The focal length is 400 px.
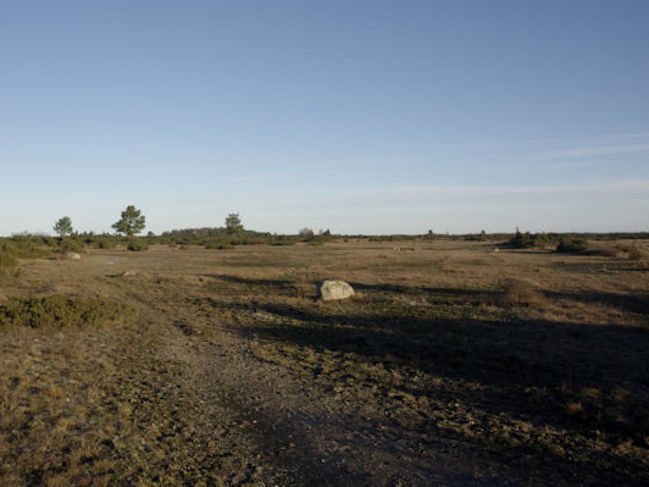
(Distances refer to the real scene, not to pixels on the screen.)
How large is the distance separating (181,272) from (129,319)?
19232mm

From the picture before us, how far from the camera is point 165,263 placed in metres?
46.1

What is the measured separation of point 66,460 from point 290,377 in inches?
215

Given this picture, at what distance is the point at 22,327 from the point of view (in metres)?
14.1

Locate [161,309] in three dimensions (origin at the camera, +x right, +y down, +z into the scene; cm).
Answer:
(-799, 324, 1953)

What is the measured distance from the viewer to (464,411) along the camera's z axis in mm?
8460

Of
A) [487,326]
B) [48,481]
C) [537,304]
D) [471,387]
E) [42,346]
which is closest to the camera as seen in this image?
[48,481]

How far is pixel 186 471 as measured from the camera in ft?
20.0

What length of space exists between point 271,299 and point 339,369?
37.7 ft

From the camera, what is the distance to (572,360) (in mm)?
11553

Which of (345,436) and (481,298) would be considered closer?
(345,436)

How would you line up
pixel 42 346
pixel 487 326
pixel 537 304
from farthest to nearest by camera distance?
1. pixel 537 304
2. pixel 487 326
3. pixel 42 346

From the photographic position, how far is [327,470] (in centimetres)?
618

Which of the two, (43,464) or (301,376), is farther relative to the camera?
(301,376)

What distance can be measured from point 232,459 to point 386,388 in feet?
14.6

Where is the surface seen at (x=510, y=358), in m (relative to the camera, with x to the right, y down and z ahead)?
(5.40, 3.35, 11.95)

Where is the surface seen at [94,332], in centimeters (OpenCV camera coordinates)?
(-844, 327, 1453)

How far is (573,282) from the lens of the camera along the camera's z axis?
26687 mm

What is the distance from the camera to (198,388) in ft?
31.6

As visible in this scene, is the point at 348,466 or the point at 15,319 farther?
the point at 15,319

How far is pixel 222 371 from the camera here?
35.9ft

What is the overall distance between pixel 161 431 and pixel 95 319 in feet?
33.5

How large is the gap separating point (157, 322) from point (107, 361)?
216 inches
